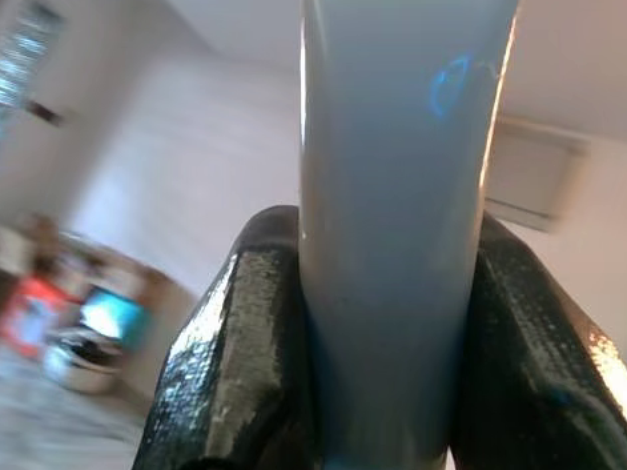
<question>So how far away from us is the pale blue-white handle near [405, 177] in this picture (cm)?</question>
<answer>Roughly 5.9 cm</answer>
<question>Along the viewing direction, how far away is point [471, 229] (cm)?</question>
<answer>Roughly 6.2 cm</answer>
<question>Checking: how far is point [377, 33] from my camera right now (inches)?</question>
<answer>Roughly 2.4 in</answer>
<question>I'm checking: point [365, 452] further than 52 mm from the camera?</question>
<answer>Yes</answer>
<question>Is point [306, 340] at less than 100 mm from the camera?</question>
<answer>Yes</answer>
